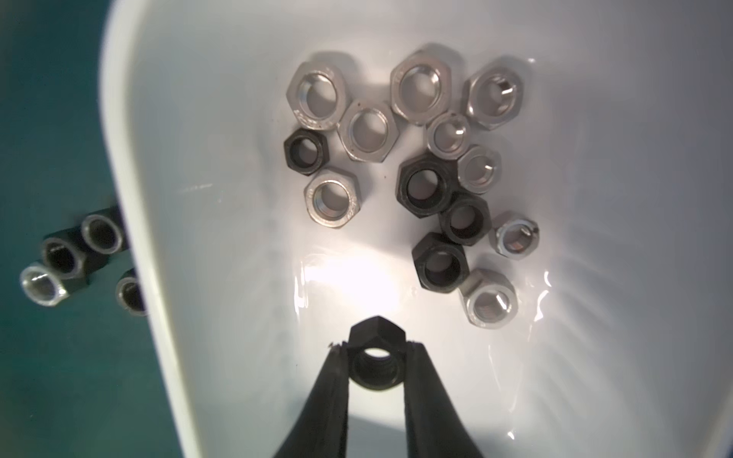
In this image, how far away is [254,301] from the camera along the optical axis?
119 mm

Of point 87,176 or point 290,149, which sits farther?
point 87,176

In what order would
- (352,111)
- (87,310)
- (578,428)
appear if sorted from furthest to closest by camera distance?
(87,310), (578,428), (352,111)

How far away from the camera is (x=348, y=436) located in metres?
0.157

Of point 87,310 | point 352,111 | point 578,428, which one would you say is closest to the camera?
point 352,111

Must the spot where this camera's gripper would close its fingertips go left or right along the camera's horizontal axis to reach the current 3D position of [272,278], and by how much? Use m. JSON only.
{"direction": "left", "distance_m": 0.048}

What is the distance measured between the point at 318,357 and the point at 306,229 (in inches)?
2.86

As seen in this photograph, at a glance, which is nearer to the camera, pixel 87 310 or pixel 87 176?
pixel 87 176

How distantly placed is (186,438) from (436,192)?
0.408 feet

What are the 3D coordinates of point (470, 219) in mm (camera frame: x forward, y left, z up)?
(122, -50, 2)

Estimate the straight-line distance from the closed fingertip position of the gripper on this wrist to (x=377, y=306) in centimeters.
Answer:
4.6

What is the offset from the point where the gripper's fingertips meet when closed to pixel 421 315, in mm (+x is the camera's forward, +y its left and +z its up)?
(46, -31, 4)

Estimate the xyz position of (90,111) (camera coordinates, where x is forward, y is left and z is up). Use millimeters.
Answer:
(125, 134, 51)

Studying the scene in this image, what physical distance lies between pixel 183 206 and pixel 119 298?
4.21 inches

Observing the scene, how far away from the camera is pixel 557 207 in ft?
0.400

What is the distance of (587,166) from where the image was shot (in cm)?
11.3

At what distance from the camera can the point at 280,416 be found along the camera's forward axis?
143 millimetres

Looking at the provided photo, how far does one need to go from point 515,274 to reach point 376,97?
0.349 feet

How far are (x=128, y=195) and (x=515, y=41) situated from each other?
0.139 meters

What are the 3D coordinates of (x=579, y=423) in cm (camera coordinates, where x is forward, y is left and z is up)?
(12.7, -10.6, -9.2)

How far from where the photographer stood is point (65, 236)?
0.442ft

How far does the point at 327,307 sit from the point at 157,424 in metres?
0.152

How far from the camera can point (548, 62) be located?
10.4 cm

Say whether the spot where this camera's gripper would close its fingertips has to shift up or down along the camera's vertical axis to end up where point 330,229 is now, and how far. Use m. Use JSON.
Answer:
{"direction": "up", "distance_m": 0.048}

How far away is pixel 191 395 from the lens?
8.2 centimetres

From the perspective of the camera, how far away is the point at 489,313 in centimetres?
12.7

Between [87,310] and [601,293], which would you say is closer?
[601,293]
